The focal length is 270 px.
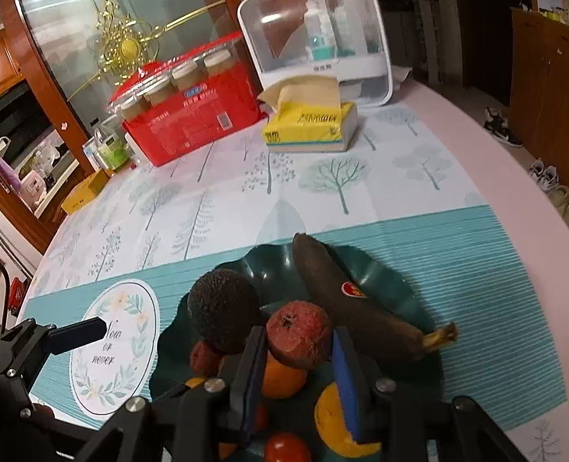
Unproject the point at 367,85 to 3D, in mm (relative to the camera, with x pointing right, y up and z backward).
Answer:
(154, 287, -447)

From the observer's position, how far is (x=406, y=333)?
147 millimetres

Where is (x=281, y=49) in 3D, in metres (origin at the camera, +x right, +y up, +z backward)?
(-0.011, 0.356, -0.434)

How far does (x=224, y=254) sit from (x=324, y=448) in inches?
9.15

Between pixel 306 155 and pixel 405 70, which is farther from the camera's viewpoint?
pixel 405 70

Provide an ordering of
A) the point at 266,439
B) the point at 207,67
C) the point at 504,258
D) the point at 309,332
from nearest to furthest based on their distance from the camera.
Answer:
the point at 309,332, the point at 266,439, the point at 504,258, the point at 207,67

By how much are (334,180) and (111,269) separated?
1.231ft

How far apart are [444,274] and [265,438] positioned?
0.21 m

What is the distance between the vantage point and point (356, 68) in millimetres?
403

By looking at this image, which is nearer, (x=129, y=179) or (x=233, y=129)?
(x=233, y=129)

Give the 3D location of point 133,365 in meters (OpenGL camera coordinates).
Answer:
(-0.176, -0.146, -0.240)

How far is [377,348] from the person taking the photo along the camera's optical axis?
0.15 meters

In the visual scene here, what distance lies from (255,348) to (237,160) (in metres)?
0.41

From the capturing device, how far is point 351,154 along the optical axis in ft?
1.23

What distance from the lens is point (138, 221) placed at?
0.44 m

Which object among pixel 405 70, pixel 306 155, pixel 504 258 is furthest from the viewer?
pixel 405 70

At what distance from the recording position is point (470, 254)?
0.696 ft

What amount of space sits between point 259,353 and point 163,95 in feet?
1.80

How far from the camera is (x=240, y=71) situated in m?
0.48

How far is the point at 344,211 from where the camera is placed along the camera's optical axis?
0.982 feet

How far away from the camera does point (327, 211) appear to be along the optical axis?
1.005 feet

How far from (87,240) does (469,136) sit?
2.558ft

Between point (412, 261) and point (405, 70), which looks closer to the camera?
point (412, 261)
